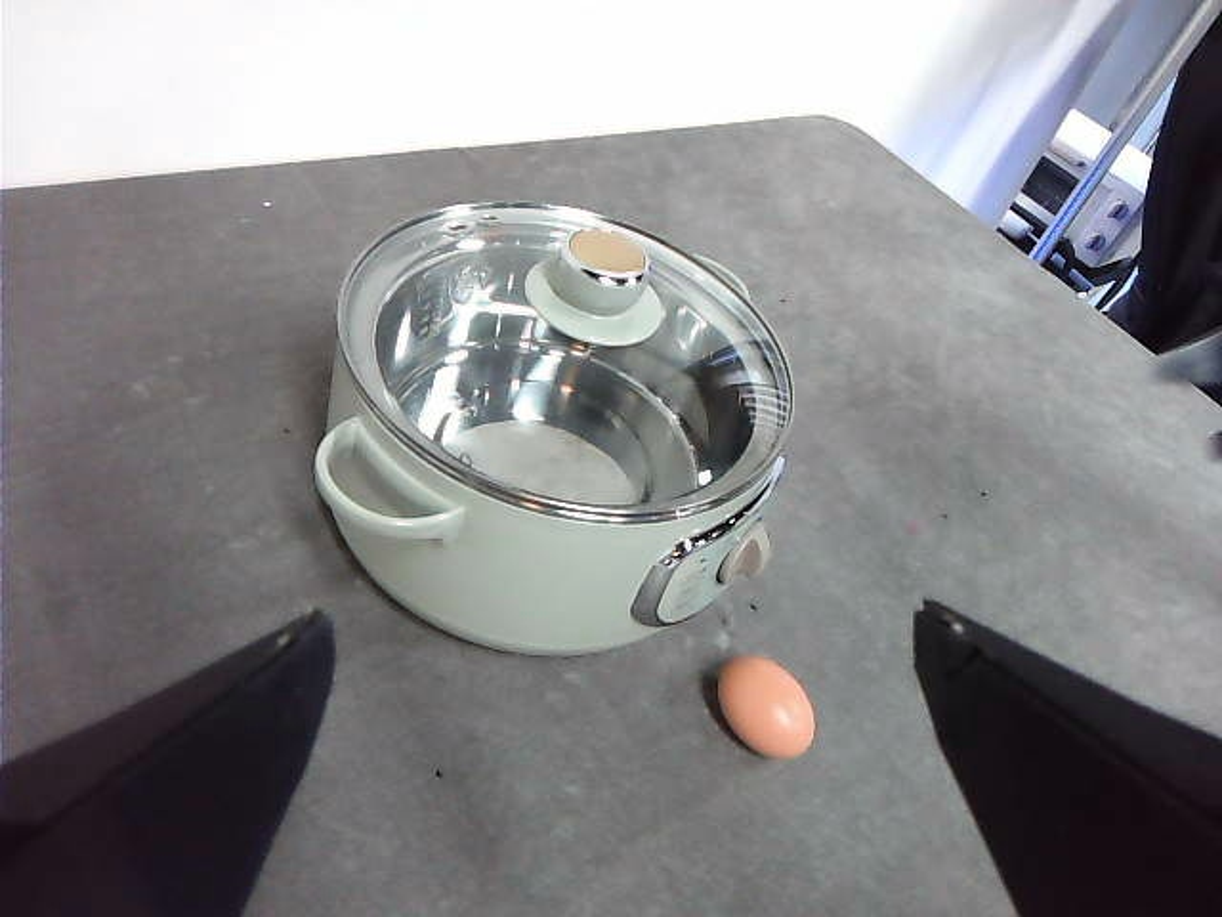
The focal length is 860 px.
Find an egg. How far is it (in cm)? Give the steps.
Position in the image: (766, 705)
Edge pixels: (724, 665), (806, 748)
Size in pixels = √((806 − 724)² + (748 − 665)²) = 117 px
True size ≈ 5.9 cm
Distance from the camera = focal length × true size / size in pixels = 860 × 5.9 / 117 = 43.4 cm
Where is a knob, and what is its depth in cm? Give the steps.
Position in the image: (749, 554)
Edge pixels: (724, 584), (766, 537)
Size in pixels = √((766 − 724)² + (584 − 537)²) = 63 px
True size ≈ 3.2 cm
Distance from the camera = focal length × true size / size in pixels = 860 × 3.2 / 63 = 43.7 cm
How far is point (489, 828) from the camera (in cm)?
40.6
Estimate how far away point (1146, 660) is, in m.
0.59
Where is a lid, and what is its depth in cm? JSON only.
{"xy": [583, 371], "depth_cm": 55.6}
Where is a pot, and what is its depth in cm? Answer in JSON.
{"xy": [548, 457], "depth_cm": 56.4}
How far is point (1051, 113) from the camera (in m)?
1.48
